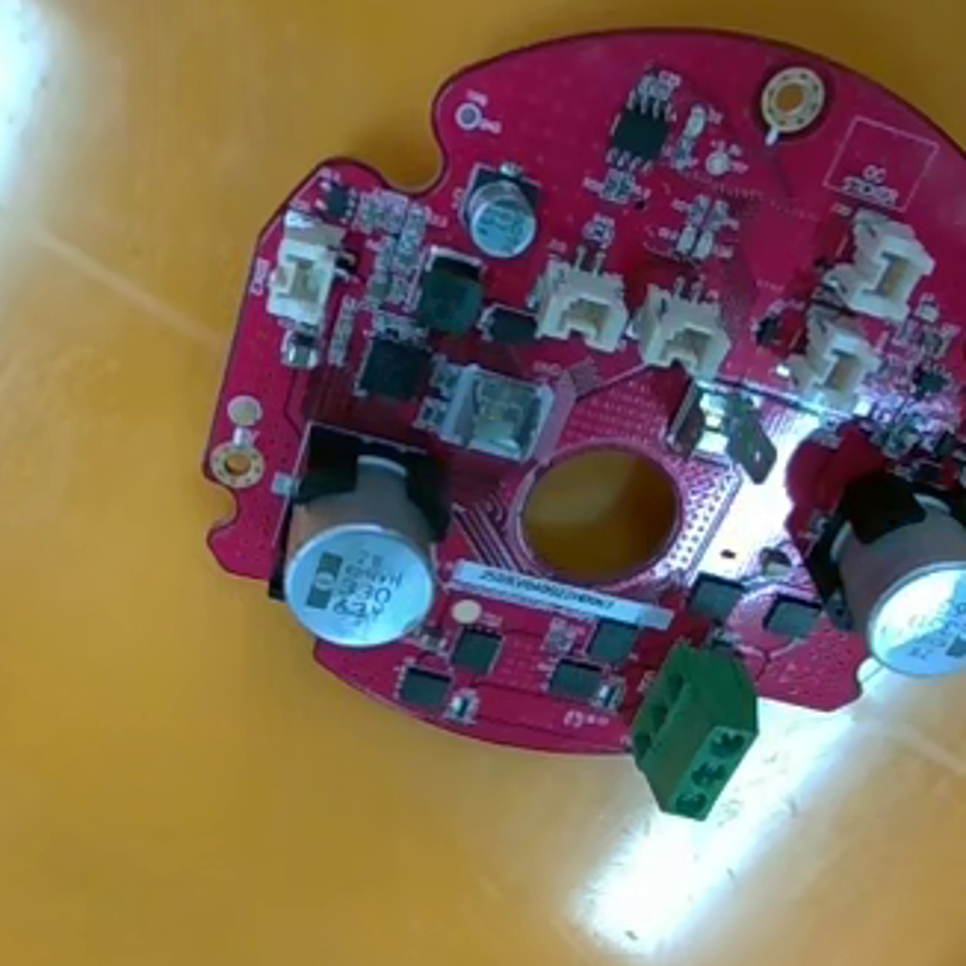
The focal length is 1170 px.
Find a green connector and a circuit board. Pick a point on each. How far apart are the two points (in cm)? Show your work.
Green connector: at (692, 725), depth ≈ 13.9 cm
Circuit board: at (769, 285), depth ≈ 12.1 cm
Difference in the image plane ≈ 4.9 cm
Depth difference = 13.9 - 12.1 = 1.8 cm
Distance = √(difference in the image plane² + depth difference²) = √(4.9² + 1.8²) = 5.2 cm
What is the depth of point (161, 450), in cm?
13.7
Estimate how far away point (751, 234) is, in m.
0.119
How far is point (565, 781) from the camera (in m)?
0.161
